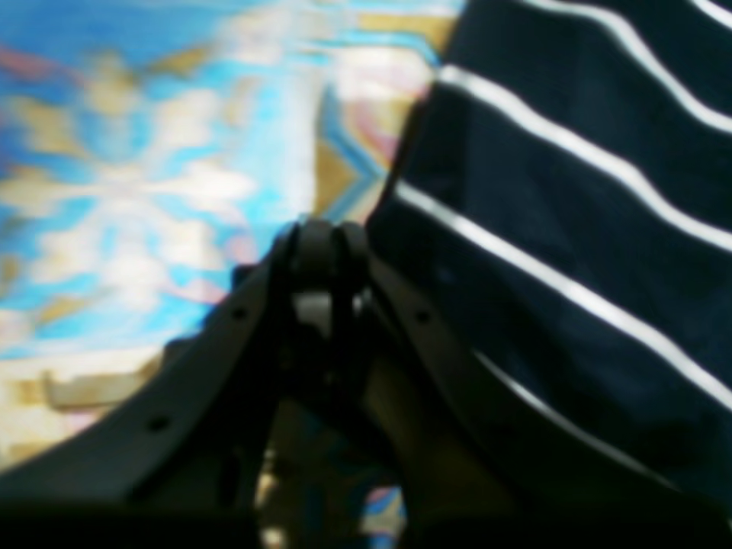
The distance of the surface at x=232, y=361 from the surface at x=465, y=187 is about 0.090m.
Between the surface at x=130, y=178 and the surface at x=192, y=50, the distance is 0.038m.
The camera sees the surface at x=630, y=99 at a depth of 0.137m.
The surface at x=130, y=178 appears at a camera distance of 0.109m.
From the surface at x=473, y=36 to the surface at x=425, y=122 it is 0.027m.
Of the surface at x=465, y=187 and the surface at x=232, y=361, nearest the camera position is the surface at x=232, y=361.
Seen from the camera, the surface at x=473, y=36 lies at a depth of 0.123m.
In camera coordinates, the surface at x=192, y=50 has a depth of 0.106m.
